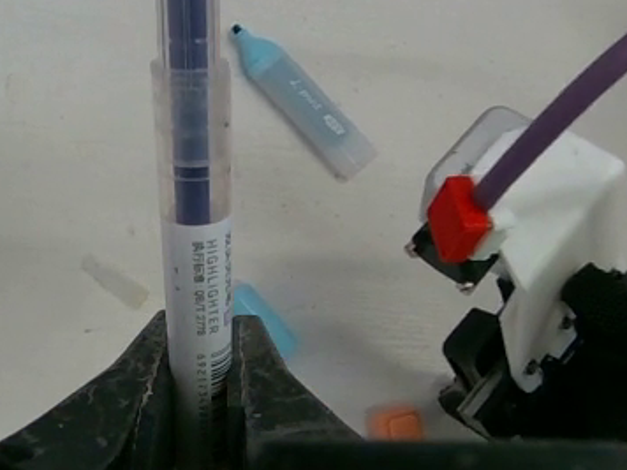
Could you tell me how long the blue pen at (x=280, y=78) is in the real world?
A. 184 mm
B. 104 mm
B
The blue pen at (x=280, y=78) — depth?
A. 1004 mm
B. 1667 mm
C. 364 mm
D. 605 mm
C
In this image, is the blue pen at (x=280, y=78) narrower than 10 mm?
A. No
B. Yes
A
